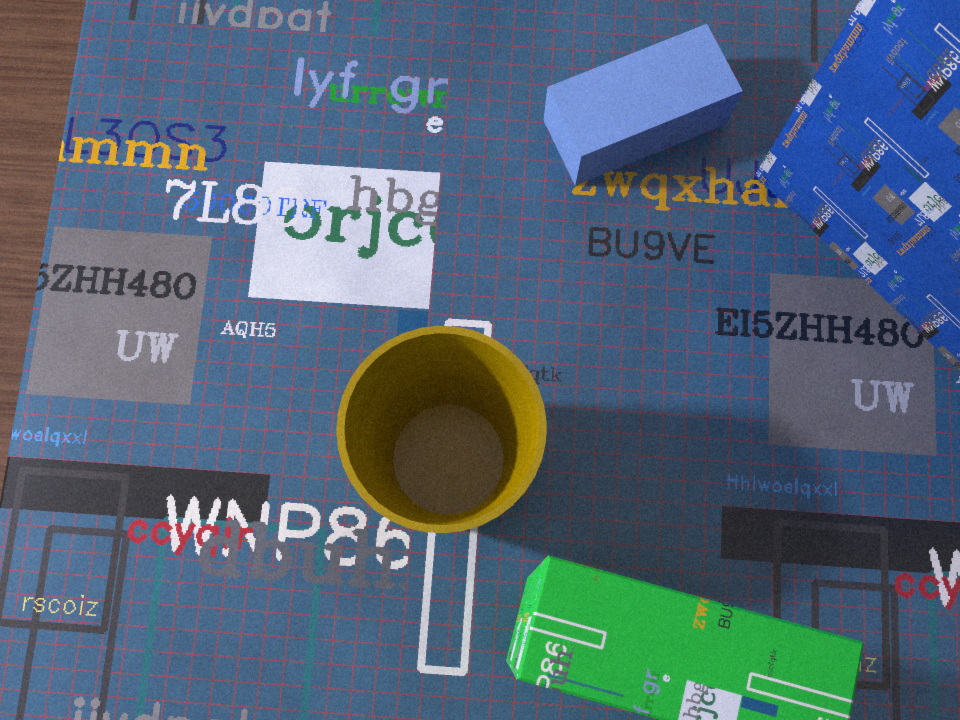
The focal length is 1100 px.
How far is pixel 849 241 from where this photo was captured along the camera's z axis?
1.651ft

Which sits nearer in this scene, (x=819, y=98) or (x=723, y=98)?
(x=819, y=98)

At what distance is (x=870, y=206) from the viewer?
18.45 inches

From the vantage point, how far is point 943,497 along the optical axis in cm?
49.4

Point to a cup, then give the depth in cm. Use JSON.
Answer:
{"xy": [441, 429], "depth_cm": 49.8}

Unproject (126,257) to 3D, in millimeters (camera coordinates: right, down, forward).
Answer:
(-169, -49, 522)

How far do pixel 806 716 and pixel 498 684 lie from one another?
0.186m

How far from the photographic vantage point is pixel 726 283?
0.518 metres

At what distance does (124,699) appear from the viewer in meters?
0.475

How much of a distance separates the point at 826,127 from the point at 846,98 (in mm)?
26

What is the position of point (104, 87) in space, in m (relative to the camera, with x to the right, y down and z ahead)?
(-0.186, -0.135, 0.543)

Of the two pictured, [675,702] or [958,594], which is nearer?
[675,702]

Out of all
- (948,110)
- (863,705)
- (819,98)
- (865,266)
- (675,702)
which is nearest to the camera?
(675,702)

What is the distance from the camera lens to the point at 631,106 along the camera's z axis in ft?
1.648

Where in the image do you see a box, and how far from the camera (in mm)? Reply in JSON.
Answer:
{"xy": [675, 651], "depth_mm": 320}

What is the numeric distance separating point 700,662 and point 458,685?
18.1 centimetres

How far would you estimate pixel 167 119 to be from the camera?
0.539m

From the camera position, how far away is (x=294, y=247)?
0.523 m

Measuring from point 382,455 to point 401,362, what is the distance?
0.178ft
